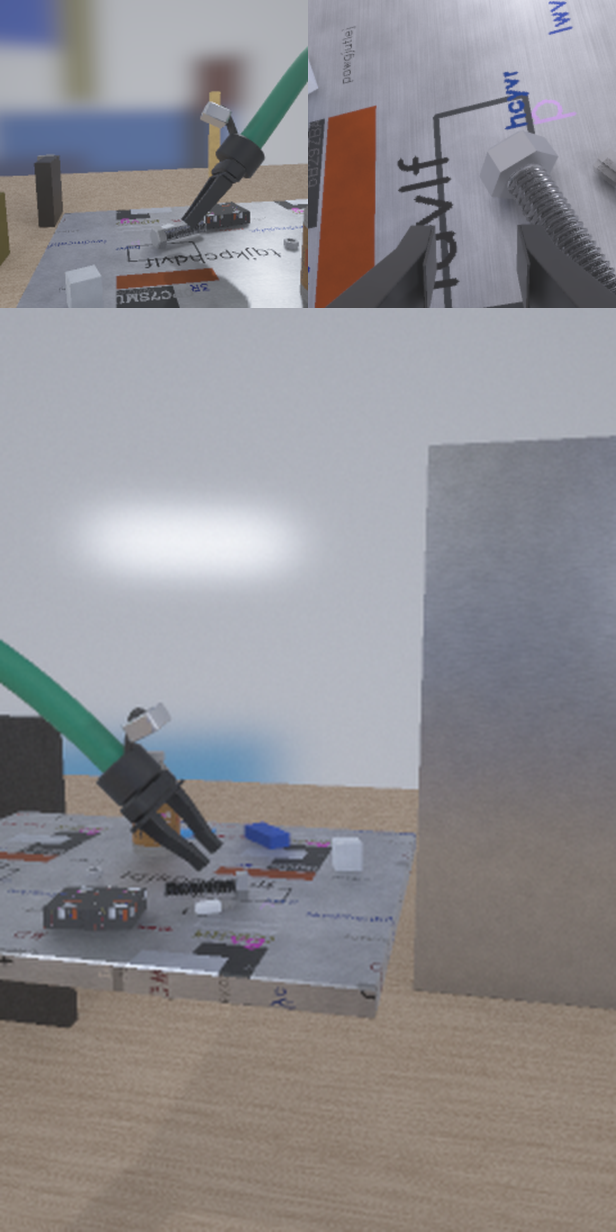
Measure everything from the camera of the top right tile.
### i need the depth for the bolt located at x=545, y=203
~185 mm

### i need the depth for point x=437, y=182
~234 mm

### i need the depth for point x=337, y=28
~315 mm

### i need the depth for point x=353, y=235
~235 mm

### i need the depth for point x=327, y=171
~260 mm

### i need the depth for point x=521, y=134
~196 mm

